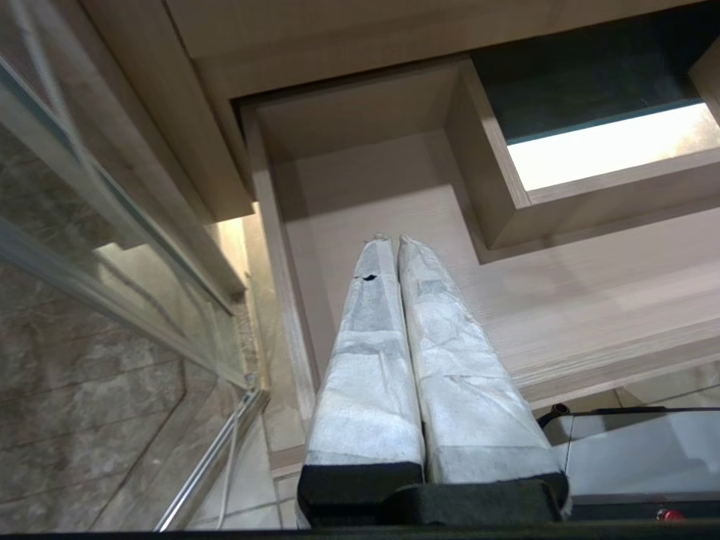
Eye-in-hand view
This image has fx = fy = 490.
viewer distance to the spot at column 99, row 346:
80.0 cm
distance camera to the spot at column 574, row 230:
61.9 cm
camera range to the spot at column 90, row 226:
35.0 cm
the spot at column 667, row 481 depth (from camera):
52.5 cm
